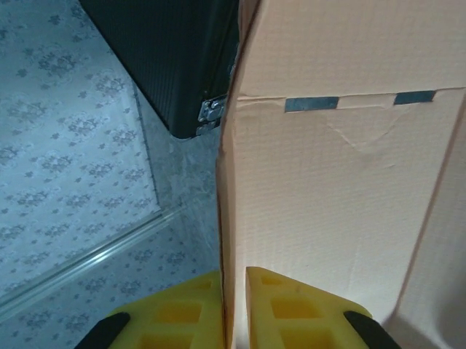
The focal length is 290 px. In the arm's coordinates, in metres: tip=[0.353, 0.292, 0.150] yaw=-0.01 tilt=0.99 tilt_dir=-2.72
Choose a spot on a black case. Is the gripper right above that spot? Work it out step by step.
Black case: pixel (175, 46)
Where the gripper would land: (366, 185)
Offset right in the image ≈ -0.146 m
Offset up in the image ≈ 0.017 m
Image right, in the arm's axes = (cos(yaw), sin(yaw)) = (cos(-0.01), sin(-0.01)) = (1.000, -0.010)
Image up, in the arm's axes = (-sin(yaw), cos(yaw)) = (0.010, 1.000)
Move = offset right · image right + offset up · image up = -0.146 · (1.000, -0.010) + 0.017 · (0.010, 1.000) = (-0.146, 0.018) m
New position = tip + move = (0.353, 0.292) + (-0.146, 0.018) = (0.207, 0.310) m
Length of the move = √((-0.146)² + 0.018²) = 0.147 m
Lined up (within 0.02 m)? 0.147 ≥ 0.02, so no
